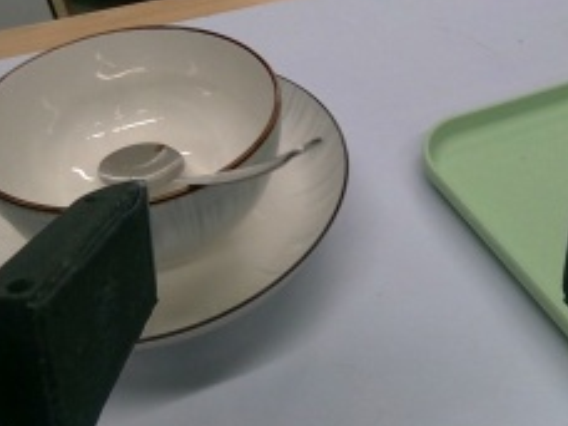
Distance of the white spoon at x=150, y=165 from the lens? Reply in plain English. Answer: Measured from the camera, the white spoon at x=150, y=165 is 23.4 centimeters away.
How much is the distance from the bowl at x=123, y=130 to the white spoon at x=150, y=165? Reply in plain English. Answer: The 3D distance between the bowl at x=123, y=130 and the white spoon at x=150, y=165 comes to 2.3 centimeters.
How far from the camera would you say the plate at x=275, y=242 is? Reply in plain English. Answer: From the lens, the plate at x=275, y=242 is about 23.6 centimeters away.
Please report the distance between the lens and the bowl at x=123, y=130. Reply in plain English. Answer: Looking through the camera, the bowl at x=123, y=130 is about 24.3 centimeters away.
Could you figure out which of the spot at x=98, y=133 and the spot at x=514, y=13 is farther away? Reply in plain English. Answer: Comparing the spot at x=98, y=133 with the spot at x=514, y=13, the object at greater depth is the spot at x=514, y=13.
